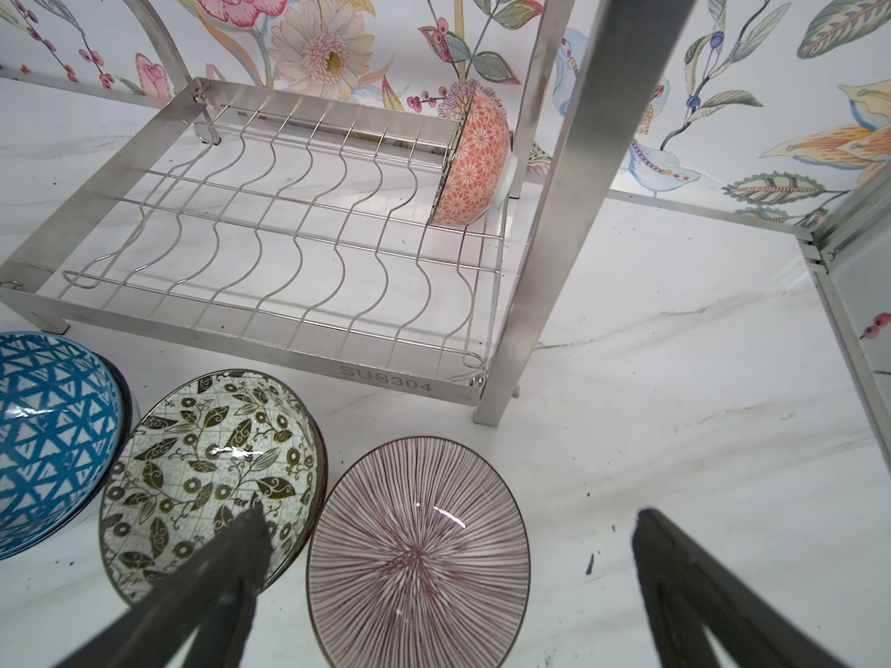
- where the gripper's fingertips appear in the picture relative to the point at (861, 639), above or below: above
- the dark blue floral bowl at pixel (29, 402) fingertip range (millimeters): 317
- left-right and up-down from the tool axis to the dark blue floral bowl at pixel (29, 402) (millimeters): left 276 and down 72
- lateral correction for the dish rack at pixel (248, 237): left
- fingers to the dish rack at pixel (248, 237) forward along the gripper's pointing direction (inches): 13
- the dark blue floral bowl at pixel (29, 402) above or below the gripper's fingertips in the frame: above
